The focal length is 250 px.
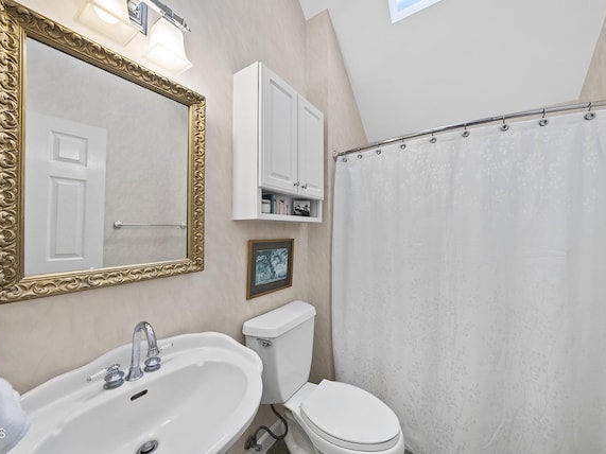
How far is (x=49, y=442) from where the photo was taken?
24.3 inches

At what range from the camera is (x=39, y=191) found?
0.70 meters

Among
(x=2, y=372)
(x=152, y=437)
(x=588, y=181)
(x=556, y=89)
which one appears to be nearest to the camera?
(x=2, y=372)

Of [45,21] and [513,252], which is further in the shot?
[513,252]

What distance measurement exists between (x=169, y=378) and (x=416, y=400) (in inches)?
50.0

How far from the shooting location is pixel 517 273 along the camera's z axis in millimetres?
1127

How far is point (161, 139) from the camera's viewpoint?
978 mm

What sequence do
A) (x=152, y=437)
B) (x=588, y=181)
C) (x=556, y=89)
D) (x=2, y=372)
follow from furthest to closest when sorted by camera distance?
(x=556, y=89) > (x=588, y=181) > (x=152, y=437) > (x=2, y=372)

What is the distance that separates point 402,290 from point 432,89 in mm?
1376

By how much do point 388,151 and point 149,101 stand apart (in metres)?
1.19

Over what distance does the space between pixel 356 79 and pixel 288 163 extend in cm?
108

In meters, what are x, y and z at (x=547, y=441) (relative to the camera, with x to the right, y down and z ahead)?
(1.09, 0.95, 1.08)

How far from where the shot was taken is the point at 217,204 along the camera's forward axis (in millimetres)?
1150

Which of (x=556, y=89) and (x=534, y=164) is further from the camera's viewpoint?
(x=556, y=89)

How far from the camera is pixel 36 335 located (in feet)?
2.31

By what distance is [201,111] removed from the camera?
3.48 ft

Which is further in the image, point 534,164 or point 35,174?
point 534,164

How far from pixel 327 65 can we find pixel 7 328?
1886 millimetres

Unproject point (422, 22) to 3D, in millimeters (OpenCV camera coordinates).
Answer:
(746, -1263, 1527)

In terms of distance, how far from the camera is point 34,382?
0.70 metres

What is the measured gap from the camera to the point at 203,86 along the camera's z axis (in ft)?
3.61

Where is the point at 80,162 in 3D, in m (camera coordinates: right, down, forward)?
(-0.67, -0.19, 0.78)
